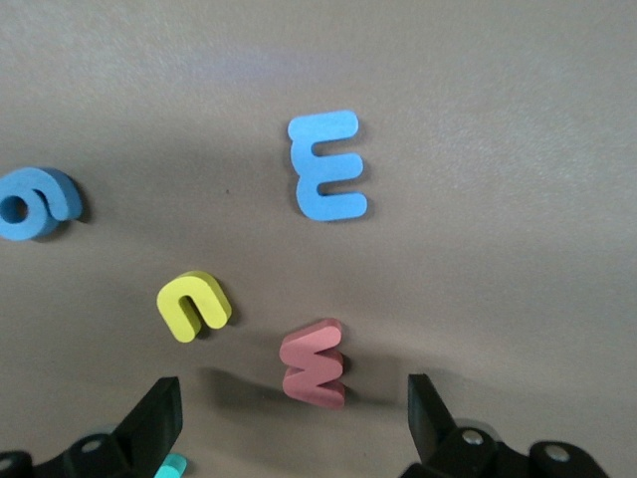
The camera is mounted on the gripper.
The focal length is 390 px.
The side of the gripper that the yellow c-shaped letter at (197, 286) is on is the left.
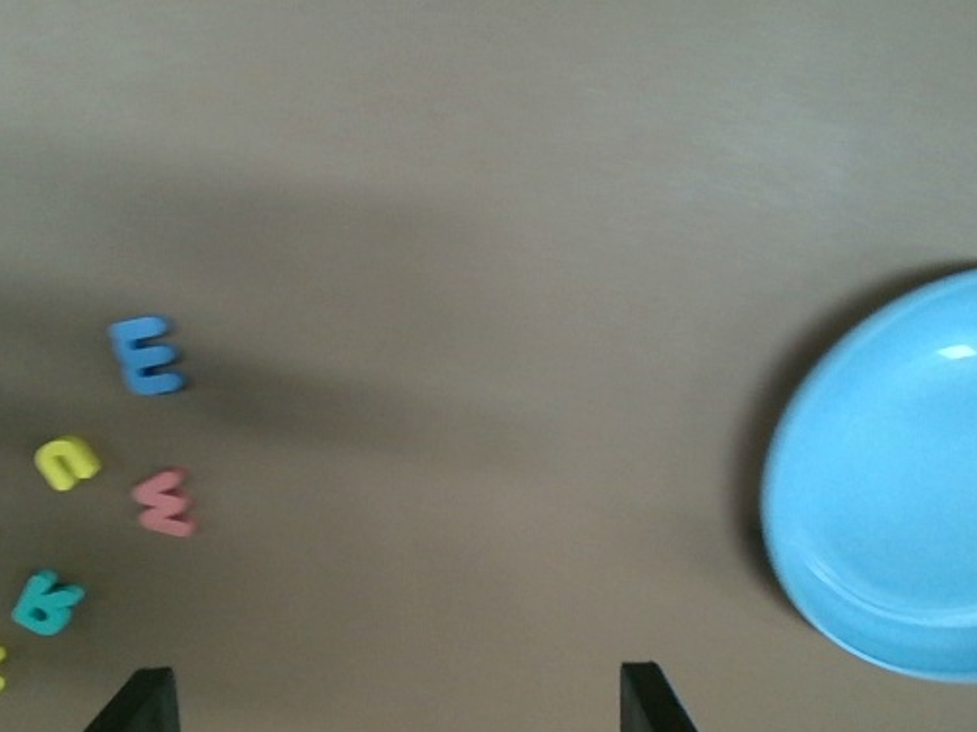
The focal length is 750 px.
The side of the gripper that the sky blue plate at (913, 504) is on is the right.
